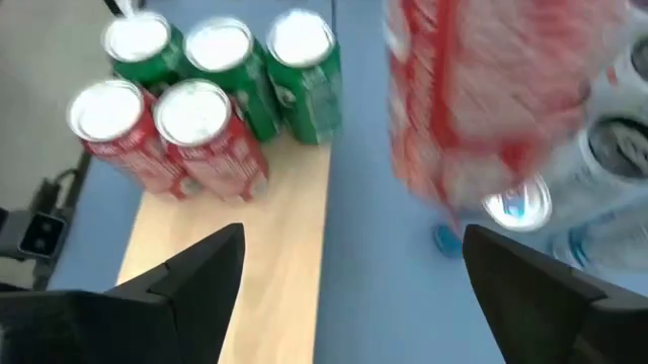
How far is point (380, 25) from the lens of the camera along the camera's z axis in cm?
49.2

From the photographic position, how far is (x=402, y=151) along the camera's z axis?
12.8 cm

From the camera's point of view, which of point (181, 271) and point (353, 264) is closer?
point (181, 271)

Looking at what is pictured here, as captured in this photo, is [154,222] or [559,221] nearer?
[559,221]

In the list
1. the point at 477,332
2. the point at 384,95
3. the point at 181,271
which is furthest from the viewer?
the point at 384,95

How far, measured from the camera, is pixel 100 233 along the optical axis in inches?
14.73

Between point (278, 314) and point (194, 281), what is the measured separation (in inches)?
9.80

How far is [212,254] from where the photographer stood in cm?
7.9

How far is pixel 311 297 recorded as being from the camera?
0.303 m

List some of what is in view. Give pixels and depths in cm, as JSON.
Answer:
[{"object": "can", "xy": [522, 207], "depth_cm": 23.8}]

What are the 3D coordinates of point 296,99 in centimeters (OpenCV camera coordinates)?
(-2.8, -7.0, 27.6)

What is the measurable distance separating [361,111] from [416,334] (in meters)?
0.273

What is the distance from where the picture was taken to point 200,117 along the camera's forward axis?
9.25 inches

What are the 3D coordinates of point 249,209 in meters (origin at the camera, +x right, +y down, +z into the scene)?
(-0.081, 0.028, 0.334)

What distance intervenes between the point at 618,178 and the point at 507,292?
0.210 m

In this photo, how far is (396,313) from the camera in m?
0.337

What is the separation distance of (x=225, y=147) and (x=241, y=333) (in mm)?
171

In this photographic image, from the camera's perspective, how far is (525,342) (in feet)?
0.253
